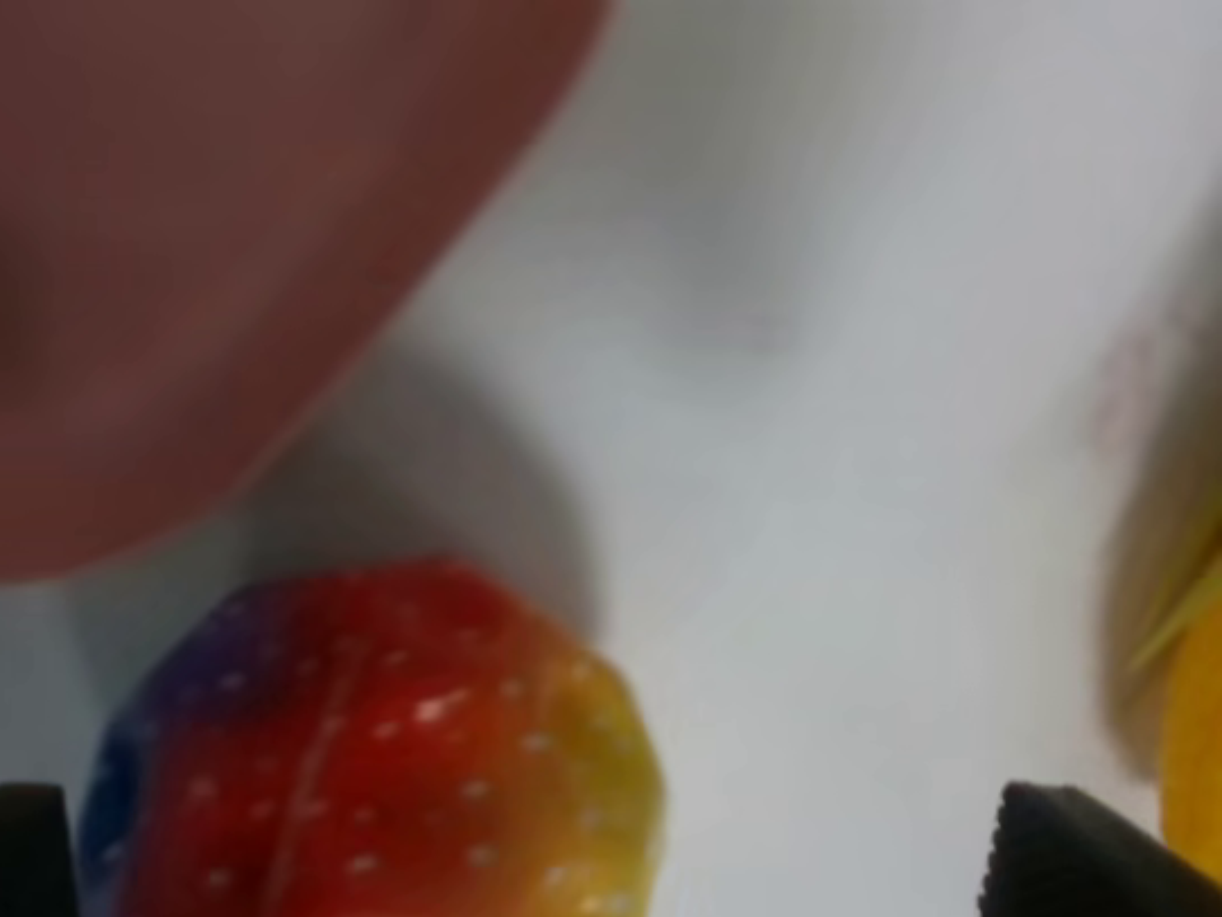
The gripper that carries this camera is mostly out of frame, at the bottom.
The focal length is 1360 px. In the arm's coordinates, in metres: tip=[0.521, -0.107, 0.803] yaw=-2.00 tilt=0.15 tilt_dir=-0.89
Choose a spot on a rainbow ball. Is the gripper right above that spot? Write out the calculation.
Rainbow ball: pixel (369, 825)
Where the gripper would land: (532, 834)
Gap right in the picture ~ -0.016 m
Gap up in the picture ~ 0.003 m
Picture right, in the arm's axes = (cos(yaw), sin(yaw)) = (cos(-2.00), sin(-2.00)) = (-0.416, -0.909)
Picture up, in the arm's axes = (-sin(yaw), cos(yaw)) = (0.909, -0.416)
Move = gap right * picture right + gap up * picture up = -0.016 * (-0.416, -0.909) + 0.003 * (0.909, -0.416) = (0.009, 0.013) m
Goal = tip + move = (0.521, -0.107) + (0.009, 0.013) = (0.530, -0.094) m
Length of the move = sqrt(0.009**2 + 0.013**2) = 0.016 m
Lined up (within 0.02 m)? 0.016 < 0.02, so yes
